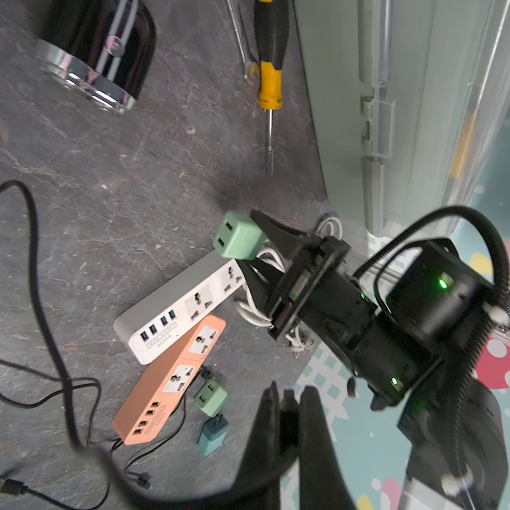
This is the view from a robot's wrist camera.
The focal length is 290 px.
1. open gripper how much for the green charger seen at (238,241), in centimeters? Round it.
5 cm
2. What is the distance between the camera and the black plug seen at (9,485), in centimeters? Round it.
25 cm
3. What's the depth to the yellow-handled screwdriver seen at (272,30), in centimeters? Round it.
27 cm
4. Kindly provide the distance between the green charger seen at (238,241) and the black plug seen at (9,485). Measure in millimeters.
285 mm
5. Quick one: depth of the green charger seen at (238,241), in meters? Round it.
0.29 m
